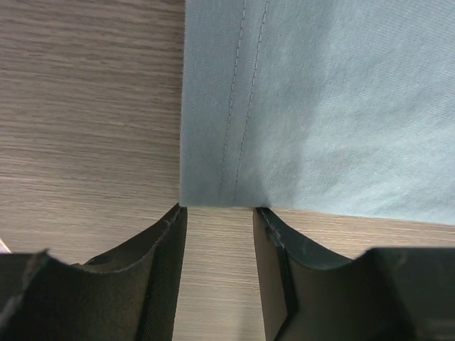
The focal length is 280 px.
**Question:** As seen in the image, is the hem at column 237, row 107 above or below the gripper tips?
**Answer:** Above.

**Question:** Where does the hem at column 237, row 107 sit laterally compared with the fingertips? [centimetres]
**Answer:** Right by 0.7 centimetres.

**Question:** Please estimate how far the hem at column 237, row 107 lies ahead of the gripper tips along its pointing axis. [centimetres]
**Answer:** 0.9 centimetres.

